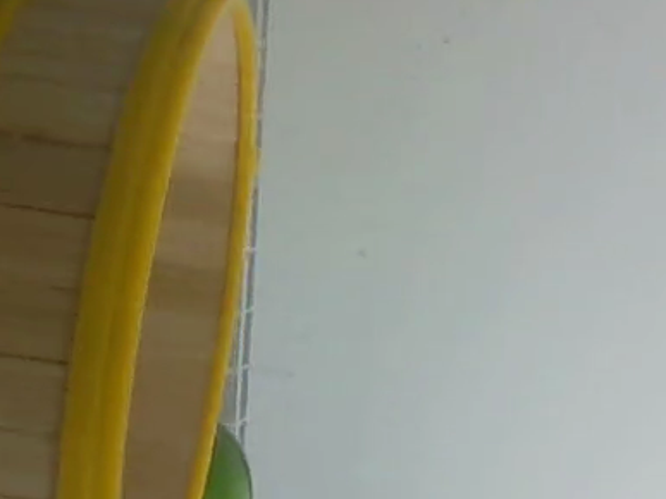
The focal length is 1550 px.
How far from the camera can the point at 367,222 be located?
0.83 metres

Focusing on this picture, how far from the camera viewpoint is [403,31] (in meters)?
0.79

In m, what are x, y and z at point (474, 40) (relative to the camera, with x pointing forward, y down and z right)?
(0.790, -0.103, 0.069)

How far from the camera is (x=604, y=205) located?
2.709ft

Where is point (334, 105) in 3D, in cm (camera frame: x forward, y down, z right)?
(80.8, -7.4, 0.0)

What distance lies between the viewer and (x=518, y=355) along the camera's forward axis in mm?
867

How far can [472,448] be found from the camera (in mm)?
896

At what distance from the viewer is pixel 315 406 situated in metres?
0.89

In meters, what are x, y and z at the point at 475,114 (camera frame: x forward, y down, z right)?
(0.807, -0.068, 0.071)

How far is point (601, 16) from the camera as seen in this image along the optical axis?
30.75 inches

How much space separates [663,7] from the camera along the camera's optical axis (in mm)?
778

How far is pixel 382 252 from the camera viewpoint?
2.763 feet
